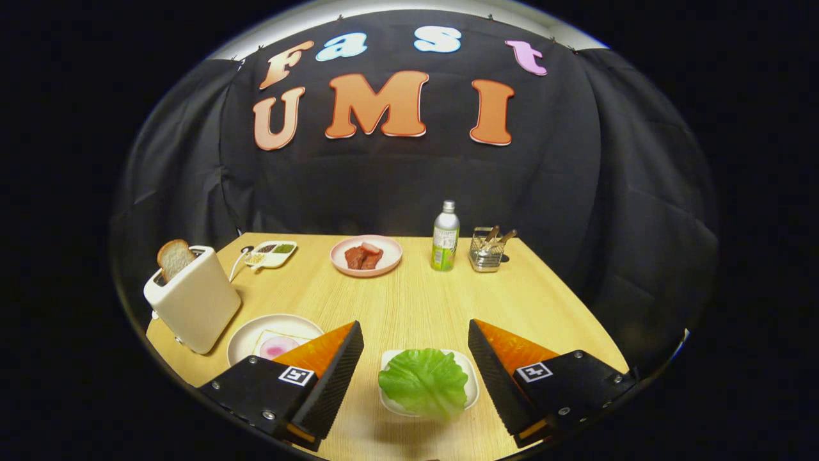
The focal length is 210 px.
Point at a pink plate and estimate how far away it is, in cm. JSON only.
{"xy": [393, 251], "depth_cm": 61.1}
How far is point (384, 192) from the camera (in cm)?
76.6
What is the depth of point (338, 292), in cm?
44.6
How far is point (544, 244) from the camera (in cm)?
80.1
